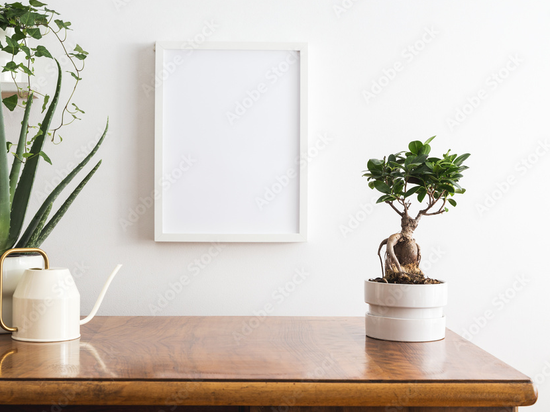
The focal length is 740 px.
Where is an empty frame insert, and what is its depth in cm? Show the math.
Location: (229, 143)
Endpoints: (229, 240), (231, 44)
Apparent span = √((231 − 229)² + (240 − 44)²) = 196 px
Real span ≈ 44.3 cm
Distance = focal length × real span / apparent span = 740 × 44.3 / 196 = 167.3 cm
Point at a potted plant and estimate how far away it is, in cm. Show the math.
Location: (399, 267)
Endpoints: (399, 339), (419, 142)
Apparent span = √((419 − 399)² + (339 − 142)²) = 198 px
Real span ≈ 35.4 cm
Distance = focal length × real span / apparent span = 740 × 35.4 / 198 = 132.3 cm
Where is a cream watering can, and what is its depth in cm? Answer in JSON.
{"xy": [46, 302], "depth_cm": 126.7}
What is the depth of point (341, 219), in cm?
167.2
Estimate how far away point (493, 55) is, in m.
1.671
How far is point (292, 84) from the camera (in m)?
1.662
